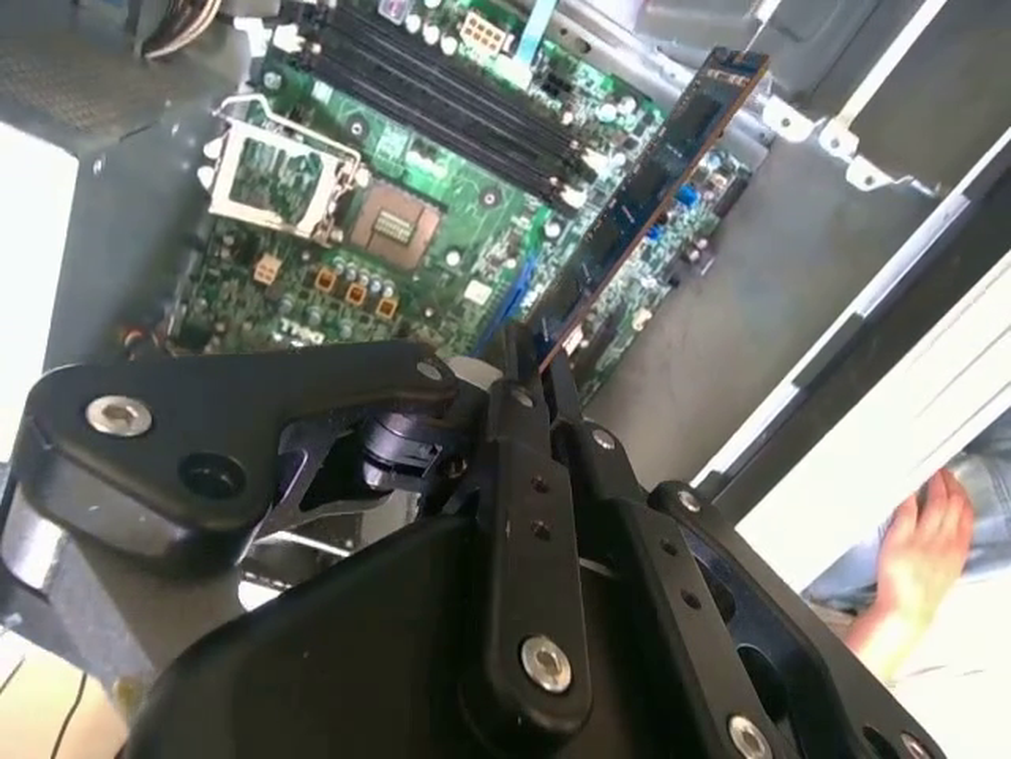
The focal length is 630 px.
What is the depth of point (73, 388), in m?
0.069
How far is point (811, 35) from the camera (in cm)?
30.8
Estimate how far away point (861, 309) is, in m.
0.210
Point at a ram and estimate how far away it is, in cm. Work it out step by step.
Location: (648, 200)
Endpoints: (546, 338), (746, 51)
Span in the image = √((746 − 546)² + (338 − 51)²) = 350 px
True span ≈ 7.2 cm
Distance = focal length × true span ÷ span in the image = 630 × 7.2 ÷ 350 = 13.0 cm
